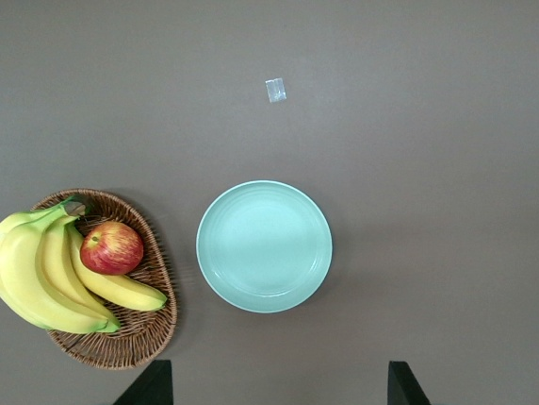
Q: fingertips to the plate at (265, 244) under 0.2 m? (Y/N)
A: N.
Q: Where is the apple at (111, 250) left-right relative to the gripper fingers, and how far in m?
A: 0.243 m to the left.
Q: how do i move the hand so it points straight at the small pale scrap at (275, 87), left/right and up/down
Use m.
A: 0.031 m to the left; 0.231 m up.
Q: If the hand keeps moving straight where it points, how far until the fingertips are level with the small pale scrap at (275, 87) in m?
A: 0.368 m.
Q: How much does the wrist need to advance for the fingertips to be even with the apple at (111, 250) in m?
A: 0.313 m.
